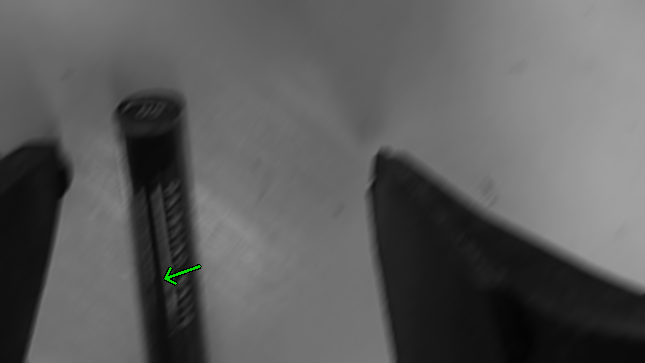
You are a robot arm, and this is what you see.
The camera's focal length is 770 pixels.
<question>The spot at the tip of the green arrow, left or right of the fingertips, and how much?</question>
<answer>I'd say 0.009 m left.</answer>
